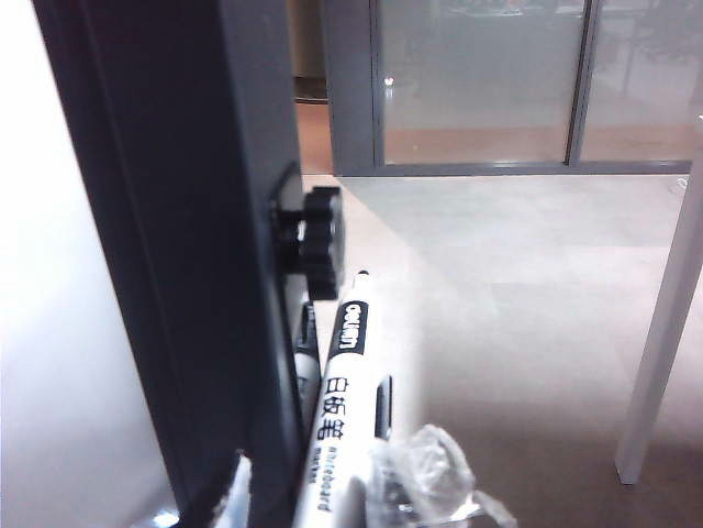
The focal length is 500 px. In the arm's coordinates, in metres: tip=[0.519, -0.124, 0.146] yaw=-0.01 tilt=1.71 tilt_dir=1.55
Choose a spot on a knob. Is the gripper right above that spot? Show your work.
Knob: pixel (313, 241)
Going straight down, the gripper lands at: (311, 457)
Error right in the picture ≈ 0.003 m
Error up in the picture ≈ 0.008 m
Picture right, in the arm's axes = (cos(yaw), sin(yaw)) = (cos(-0.01), sin(-0.01)) = (1.000, -0.010)
Picture up, in the arm's axes = (-sin(yaw), cos(yaw)) = (0.010, 1.000)
Move = error right · picture right + error up · picture up = 0.003 · (1.000, -0.010) + 0.008 · (0.010, 1.000) = (0.003, 0.008) m
Goal = tip + move = (0.519, -0.124) + (0.003, 0.008) = (0.522, -0.116) m
Length of the move = √(0.003² + 0.008²) = 0.009 m
Lined up (within 0.02 m)? 0.009 < 0.02, so yes
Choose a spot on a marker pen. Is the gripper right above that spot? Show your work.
Marker pen: pixel (338, 413)
Going straight down, the gripper lands at: (311, 457)
Error right in the picture ≈ 0.005 m
Error up in the picture ≈ 0.014 m
Picture right, in the arm's axes = (cos(yaw), sin(yaw)) = (cos(-0.01), sin(-0.01)) = (1.000, -0.010)
Picture up, in the arm's axes = (-sin(yaw), cos(yaw)) = (0.010, 1.000)
Move = error right · picture right + error up · picture up = 0.005 · (1.000, -0.010) + 0.014 · (0.010, 1.000) = (0.005, 0.014) m
Goal = tip + move = (0.519, -0.124) + (0.005, 0.014) = (0.524, -0.110) m
Length of the move = √(0.005² + 0.014²) = 0.015 m
Lined up (within 0.02 m)? 0.015 < 0.02, so yes
